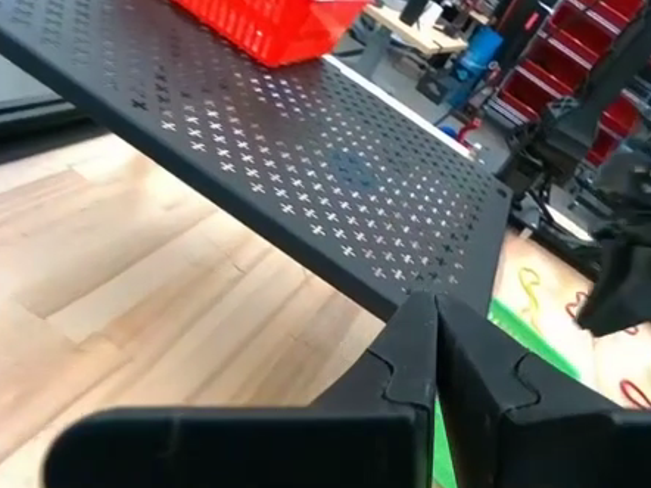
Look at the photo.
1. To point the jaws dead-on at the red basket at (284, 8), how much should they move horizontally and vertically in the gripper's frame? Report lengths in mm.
It's 75 mm to the left and 86 mm up.
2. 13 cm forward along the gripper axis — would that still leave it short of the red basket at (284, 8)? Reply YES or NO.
YES
